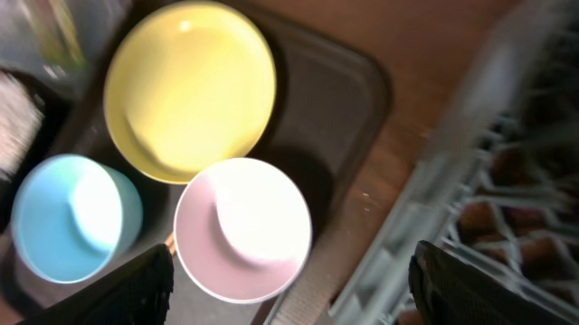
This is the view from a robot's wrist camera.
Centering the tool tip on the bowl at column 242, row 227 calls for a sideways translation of 4.5 centimeters left.
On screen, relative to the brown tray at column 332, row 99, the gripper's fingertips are lower.
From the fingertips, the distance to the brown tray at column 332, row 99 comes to 21.9 centimeters.
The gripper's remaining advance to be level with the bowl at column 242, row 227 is 16.5 centimeters.
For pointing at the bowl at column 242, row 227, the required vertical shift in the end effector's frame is down.
